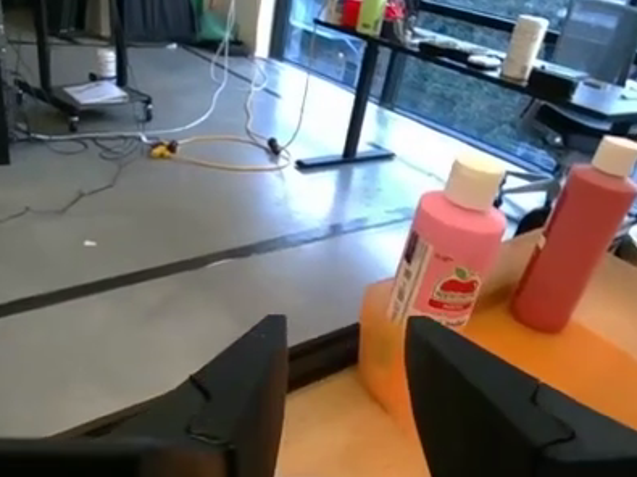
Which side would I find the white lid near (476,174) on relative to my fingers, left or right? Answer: right
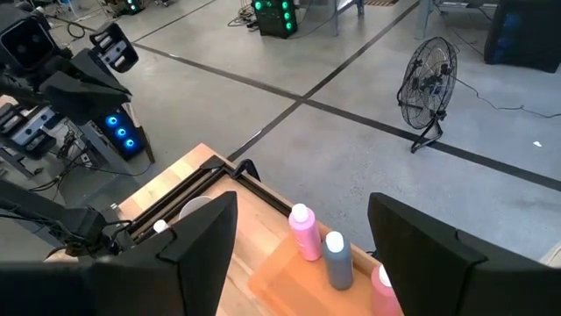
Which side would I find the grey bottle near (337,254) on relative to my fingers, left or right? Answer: right
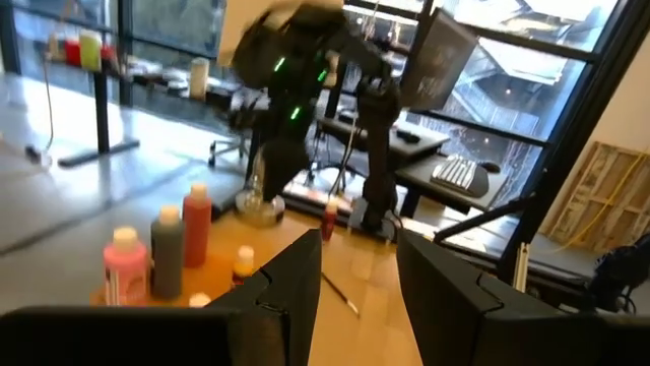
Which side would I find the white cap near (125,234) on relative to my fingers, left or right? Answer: left
